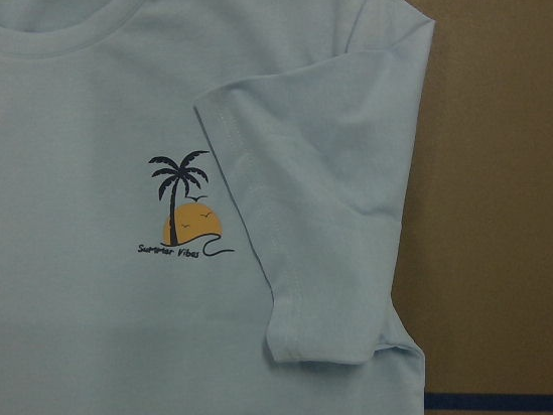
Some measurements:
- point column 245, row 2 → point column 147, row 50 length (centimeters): 7.4
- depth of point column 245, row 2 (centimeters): 31.4
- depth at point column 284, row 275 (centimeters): 28.4
